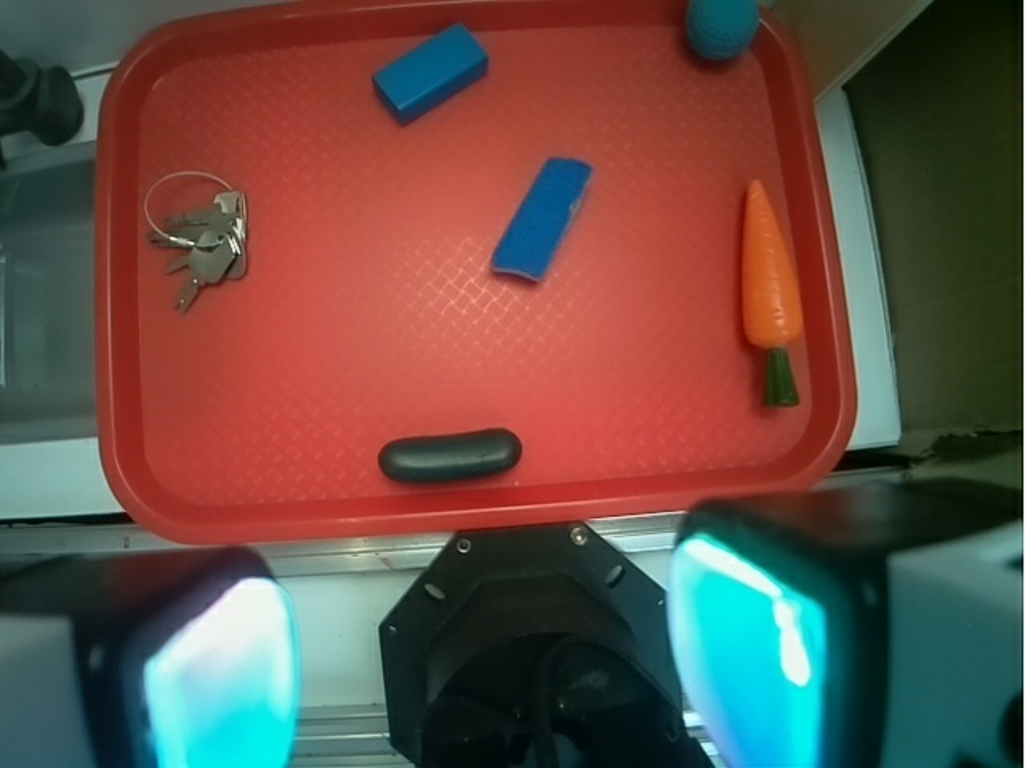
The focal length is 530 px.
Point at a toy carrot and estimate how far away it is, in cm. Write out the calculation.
Location: (769, 288)
Edge pixels: (742, 293), (799, 293)
Apparent size = 799 - 742 = 57 px
True size ≈ 3.0 cm
Distance from the camera = focal length · true size / apparent size = 530 · 3.0 / 57 = 27.9 cm
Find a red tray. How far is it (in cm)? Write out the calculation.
Location: (322, 402)
Edge pixels: (96, 282), (835, 237)
Apparent size = √((835 - 96)² + (282 - 237)²) = 740 px
True size ≈ 41.3 cm
Distance from the camera = focal length · true size / apparent size = 530 · 41.3 / 740 = 29.6 cm
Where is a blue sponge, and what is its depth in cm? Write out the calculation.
Location: (543, 218)
Edge pixels: (514, 274), (570, 159)
Apparent size = √((570 - 514)² + (274 - 159)²) = 128 px
True size ≈ 7.0 cm
Distance from the camera = focal length · true size / apparent size = 530 · 7.0 / 128 = 29.0 cm
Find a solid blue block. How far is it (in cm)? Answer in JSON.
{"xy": [430, 72], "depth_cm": 29.1}
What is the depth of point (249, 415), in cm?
28.9
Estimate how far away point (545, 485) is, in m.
0.287
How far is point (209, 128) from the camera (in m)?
0.299
